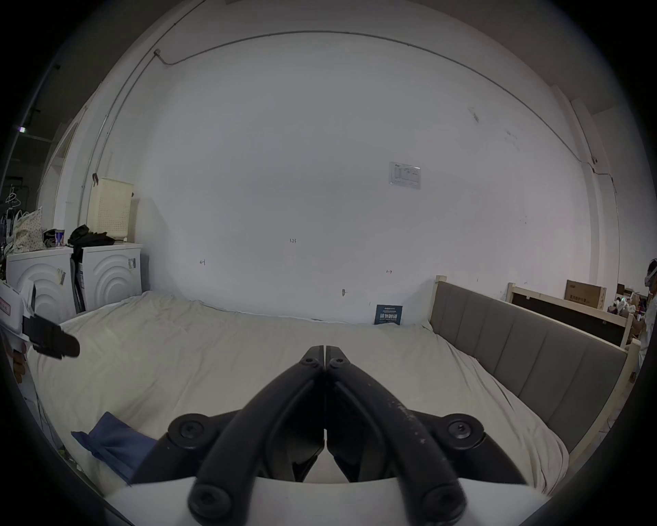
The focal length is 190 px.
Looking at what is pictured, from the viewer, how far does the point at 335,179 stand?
114.4cm

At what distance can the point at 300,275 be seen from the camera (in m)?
1.191

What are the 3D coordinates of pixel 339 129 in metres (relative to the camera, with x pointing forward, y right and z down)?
(1.110, 0.075, -0.906)

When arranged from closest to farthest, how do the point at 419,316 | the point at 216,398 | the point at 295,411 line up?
1. the point at 295,411
2. the point at 216,398
3. the point at 419,316

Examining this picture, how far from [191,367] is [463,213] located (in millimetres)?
1741

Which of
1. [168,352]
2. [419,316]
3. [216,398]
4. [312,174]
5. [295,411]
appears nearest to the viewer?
[295,411]

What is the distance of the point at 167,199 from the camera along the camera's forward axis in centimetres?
114.2

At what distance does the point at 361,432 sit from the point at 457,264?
4.758 feet

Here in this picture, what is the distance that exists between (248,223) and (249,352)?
807 mm

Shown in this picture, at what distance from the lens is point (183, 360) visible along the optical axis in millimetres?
508

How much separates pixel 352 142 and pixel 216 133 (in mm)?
1025

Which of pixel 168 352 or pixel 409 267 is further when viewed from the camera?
pixel 409 267

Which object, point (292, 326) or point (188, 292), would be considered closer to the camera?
point (292, 326)

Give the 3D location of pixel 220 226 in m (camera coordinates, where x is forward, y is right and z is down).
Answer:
(1.165, -0.728, -0.250)

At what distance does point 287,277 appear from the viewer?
119.2cm

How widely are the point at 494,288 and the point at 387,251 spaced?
1.028m

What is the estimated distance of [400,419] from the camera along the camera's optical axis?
4.6 cm

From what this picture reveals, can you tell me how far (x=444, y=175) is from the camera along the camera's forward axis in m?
1.139

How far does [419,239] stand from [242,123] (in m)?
1.506

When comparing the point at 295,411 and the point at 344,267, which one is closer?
the point at 295,411

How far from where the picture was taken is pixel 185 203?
1148mm

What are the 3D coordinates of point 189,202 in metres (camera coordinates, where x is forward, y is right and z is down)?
(1.148, -1.026, -0.449)

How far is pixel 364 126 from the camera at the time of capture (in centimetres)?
110.8
